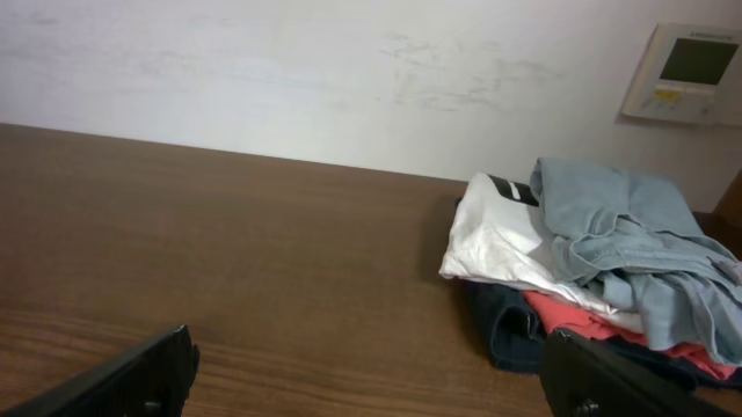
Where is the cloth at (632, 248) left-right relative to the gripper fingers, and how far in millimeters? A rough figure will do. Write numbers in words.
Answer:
Right by two hundred two millimetres
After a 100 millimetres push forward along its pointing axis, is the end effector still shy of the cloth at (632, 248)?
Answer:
Yes
